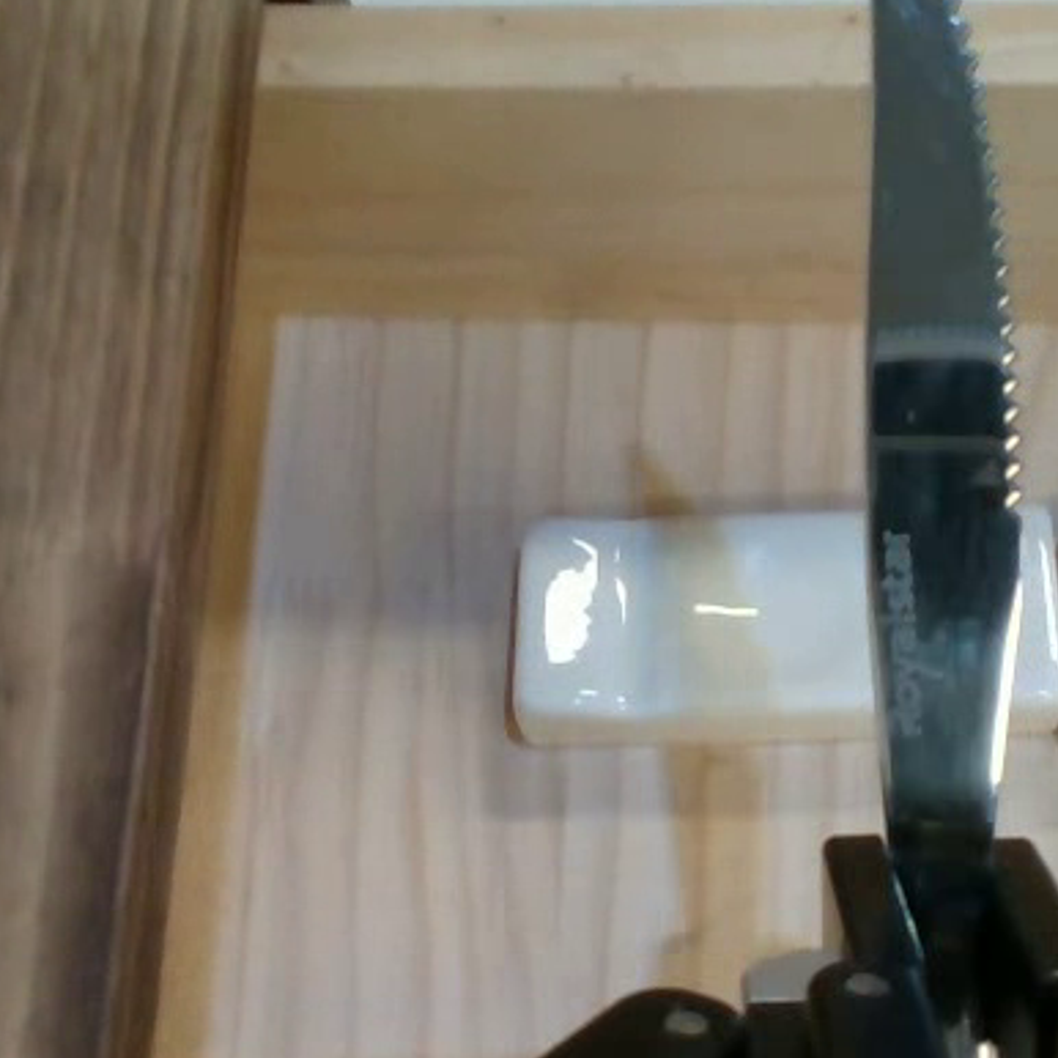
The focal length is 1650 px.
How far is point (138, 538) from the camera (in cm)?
24.4
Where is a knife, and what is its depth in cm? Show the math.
Pixel: (944, 524)
Opposite edges: (869, 527), (1017, 524)
Apparent span = √((1017 − 869)² + (527 − 524)²) = 148 px
True span ≈ 1.5 cm
Distance from the camera = focal length × true span / apparent span = 1650 × 1.5 / 148 = 16.7 cm
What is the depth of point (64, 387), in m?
0.249
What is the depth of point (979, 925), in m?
0.171
